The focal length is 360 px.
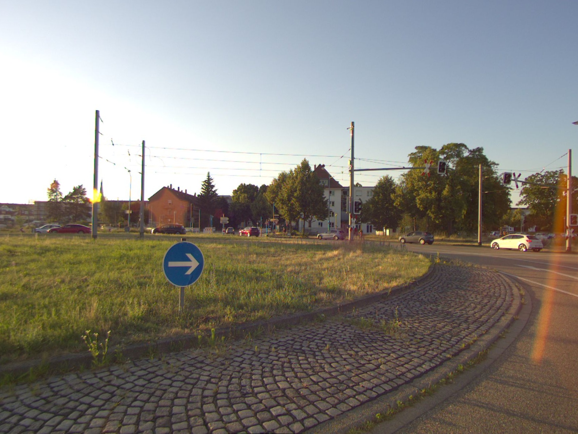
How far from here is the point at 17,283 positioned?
5.71m

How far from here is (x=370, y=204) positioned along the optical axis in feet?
195

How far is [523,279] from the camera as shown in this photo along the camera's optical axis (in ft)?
35.1

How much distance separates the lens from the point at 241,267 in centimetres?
853

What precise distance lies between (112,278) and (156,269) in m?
2.76

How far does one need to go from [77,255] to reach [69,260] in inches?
27.0

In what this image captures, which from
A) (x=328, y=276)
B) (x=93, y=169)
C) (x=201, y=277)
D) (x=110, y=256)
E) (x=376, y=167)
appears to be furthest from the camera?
(x=376, y=167)

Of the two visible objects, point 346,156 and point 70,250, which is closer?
point 70,250

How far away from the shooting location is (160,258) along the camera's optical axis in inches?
169

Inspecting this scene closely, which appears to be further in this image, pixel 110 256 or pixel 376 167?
pixel 376 167

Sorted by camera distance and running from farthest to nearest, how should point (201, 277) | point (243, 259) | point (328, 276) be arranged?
point (243, 259) → point (328, 276) → point (201, 277)

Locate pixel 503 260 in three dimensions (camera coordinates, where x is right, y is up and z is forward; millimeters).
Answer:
(9731, -1917, 16728)

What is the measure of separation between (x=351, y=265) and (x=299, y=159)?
4889cm

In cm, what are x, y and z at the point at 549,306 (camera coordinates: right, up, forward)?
(498, -164, 711)

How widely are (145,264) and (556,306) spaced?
857cm

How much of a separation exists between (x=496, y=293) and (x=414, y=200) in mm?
38562

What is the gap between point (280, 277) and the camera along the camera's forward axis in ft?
25.3

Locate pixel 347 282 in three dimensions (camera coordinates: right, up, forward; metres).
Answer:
(1.22, -1.32, 7.54)

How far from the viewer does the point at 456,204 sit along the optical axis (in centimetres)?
4921

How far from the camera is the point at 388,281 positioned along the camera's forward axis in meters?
8.01

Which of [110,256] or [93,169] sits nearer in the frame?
[110,256]

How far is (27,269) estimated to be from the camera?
732cm

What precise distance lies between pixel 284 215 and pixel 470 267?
49.4m
